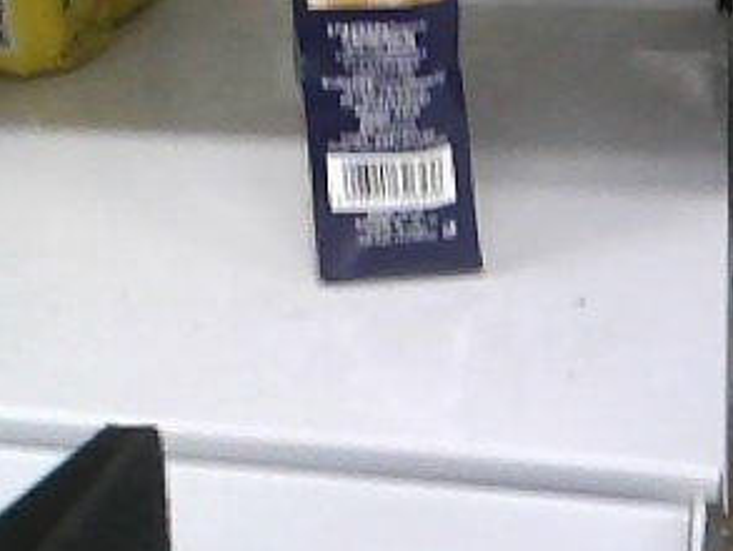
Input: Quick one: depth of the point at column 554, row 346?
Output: 29 centimeters
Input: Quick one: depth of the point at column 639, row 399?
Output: 27 centimeters
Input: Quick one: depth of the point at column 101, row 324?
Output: 32 centimeters
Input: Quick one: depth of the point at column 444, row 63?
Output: 29 centimeters
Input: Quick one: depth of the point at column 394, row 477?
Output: 26 centimeters
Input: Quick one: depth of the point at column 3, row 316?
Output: 33 centimeters
